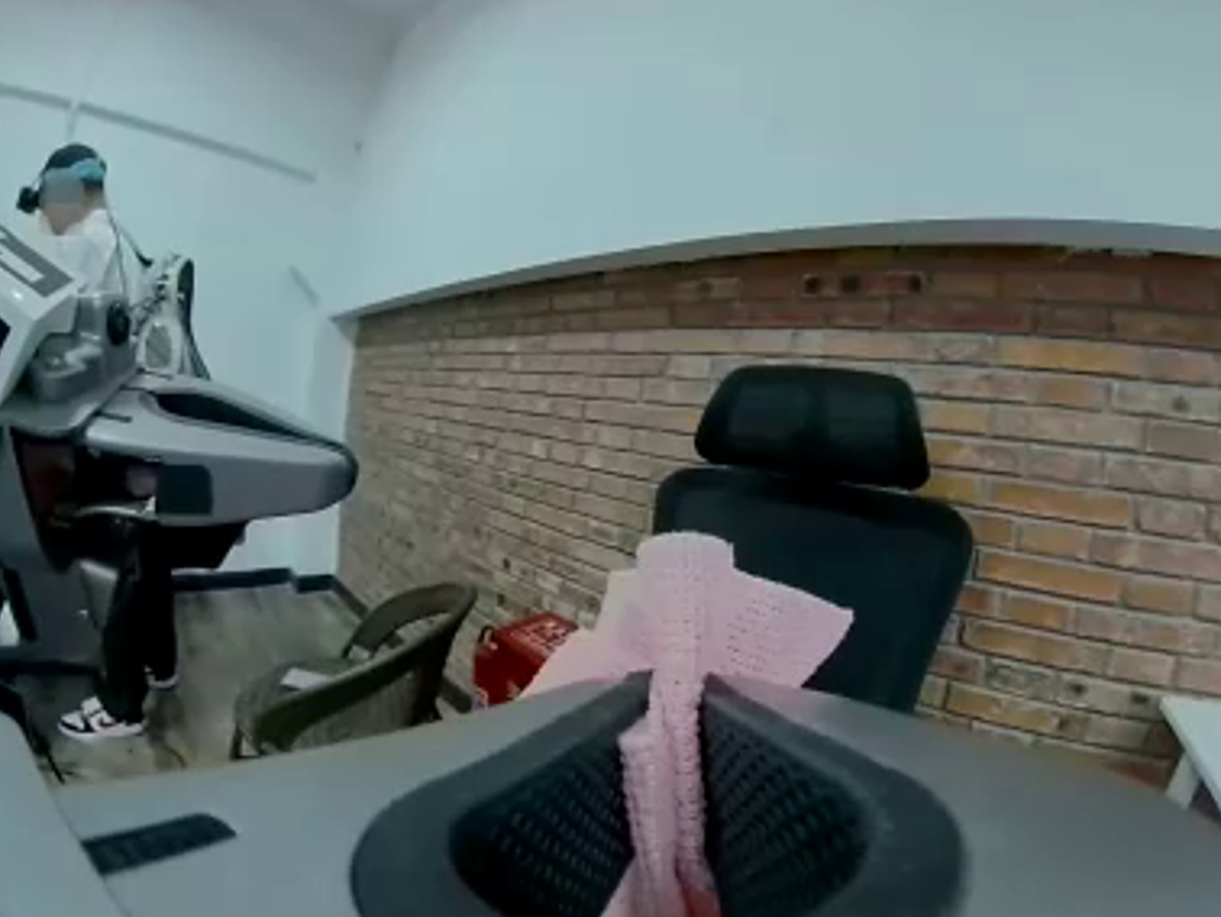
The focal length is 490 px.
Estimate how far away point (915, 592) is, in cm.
79.6
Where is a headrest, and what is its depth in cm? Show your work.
Pixel: (773, 418)
Endpoints: (705, 412), (923, 433)
Apparent size = √((923 − 705)² + (433 − 412)²) = 219 px
Physical size ≈ 38.7 cm
Distance = focal length × physical size ÷ apparent size = 490 × 38.7 ÷ 219 = 86.6 cm
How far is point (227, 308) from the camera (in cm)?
205.1
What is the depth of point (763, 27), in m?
1.031
